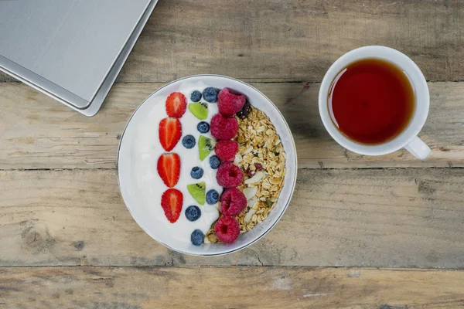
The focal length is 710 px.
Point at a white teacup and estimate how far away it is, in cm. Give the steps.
Pixel: (415, 120)
Edges: (342, 56), (425, 157)
Apparent size = √((425 − 342)² + (157 − 56)²) = 131 px
True size ≈ 11.4 cm
Distance = focal length × true size ÷ apparent size = 710 × 11.4 ÷ 131 = 61.8 cm
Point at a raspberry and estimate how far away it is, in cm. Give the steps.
Pixel: (233, 202)
Edges: (226, 215), (239, 190)
Apparent size = √((239 − 226)² + (215 − 190)²) = 28 px
True size ≈ 2.5 cm
Distance = focal length × true size ÷ apparent size = 710 × 2.5 ÷ 28 = 63.4 cm
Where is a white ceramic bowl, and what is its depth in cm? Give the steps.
Pixel: (136, 171)
Edges: (121, 189), (292, 138)
Apparent size = √((292 − 121)² + (189 − 138)²) = 178 px
True size ≈ 16.2 cm
Distance = focal length × true size ÷ apparent size = 710 × 16.2 ÷ 178 = 64.6 cm
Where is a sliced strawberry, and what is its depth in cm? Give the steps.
Pixel: (172, 204)
Edges: (172, 188), (172, 222)
Apparent size = 222 − 188 = 34 px
True size ≈ 3.1 cm
Distance = focal length × true size ÷ apparent size = 710 × 3.1 ÷ 34 = 64.7 cm
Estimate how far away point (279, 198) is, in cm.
64.2
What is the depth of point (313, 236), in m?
0.673
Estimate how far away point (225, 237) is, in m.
0.627
